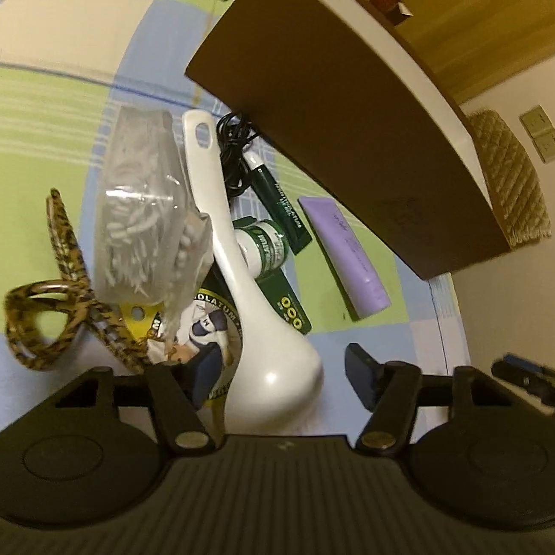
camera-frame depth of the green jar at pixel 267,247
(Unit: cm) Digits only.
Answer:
18.9
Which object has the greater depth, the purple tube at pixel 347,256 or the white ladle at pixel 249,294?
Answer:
purple tube
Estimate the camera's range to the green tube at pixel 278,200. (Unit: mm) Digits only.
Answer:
239
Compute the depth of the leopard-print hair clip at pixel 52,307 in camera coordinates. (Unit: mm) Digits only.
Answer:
124
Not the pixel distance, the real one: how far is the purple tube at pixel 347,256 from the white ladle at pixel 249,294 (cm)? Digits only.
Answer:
13.0
